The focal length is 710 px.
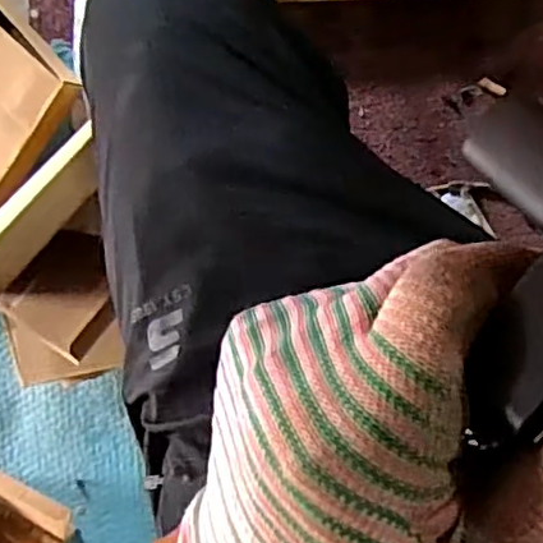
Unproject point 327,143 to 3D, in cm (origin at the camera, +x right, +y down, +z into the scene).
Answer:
(3.2, -7.2, 39.2)

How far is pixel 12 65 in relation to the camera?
850 millimetres

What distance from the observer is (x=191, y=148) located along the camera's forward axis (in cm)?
38.5

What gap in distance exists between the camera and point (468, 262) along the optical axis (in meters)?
0.152

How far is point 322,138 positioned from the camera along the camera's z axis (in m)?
0.393

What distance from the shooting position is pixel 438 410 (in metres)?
0.146

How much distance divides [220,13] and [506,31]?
0.477m

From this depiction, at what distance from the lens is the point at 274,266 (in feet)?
1.225

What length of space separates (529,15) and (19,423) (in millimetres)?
853

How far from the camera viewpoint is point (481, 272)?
150mm

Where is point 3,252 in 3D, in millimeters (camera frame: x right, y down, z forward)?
(-222, -19, 637)

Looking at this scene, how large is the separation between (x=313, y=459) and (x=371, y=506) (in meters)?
0.015

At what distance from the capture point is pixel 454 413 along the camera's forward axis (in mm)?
147

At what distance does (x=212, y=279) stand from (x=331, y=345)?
217 mm

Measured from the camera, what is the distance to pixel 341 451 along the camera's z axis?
14.8 cm

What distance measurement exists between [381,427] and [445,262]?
37mm

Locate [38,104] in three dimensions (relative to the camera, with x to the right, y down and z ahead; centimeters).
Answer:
(-26.6, -19.7, 85.5)
